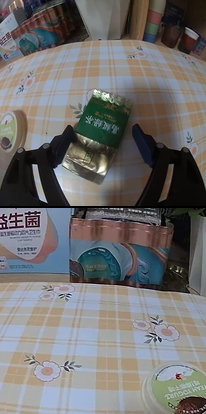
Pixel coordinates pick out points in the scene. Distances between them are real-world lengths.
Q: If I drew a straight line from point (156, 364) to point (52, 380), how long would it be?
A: They're about 12.6 centimetres apart.
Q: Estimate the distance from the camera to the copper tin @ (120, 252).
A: I'd estimate 41.6 centimetres.
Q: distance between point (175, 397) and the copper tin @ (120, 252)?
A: Roughly 29.8 centimetres.
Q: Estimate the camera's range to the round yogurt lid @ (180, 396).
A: I'd estimate 19.9 centimetres.
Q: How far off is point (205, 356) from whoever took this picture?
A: Close to 27.7 centimetres.
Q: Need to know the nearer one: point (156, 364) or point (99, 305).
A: Point (156, 364) is in front.
